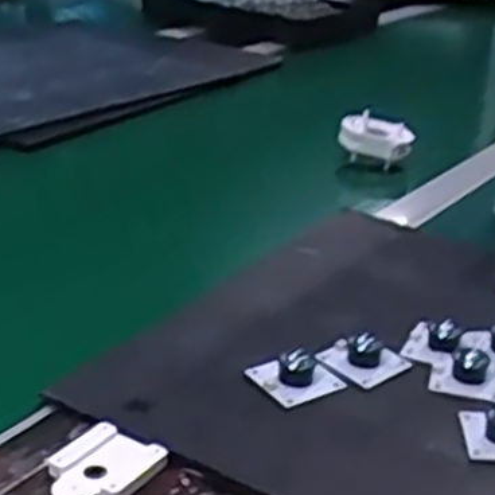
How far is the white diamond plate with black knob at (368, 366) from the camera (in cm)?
58.4
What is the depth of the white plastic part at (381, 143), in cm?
95.2
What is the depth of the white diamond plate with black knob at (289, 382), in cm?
55.8
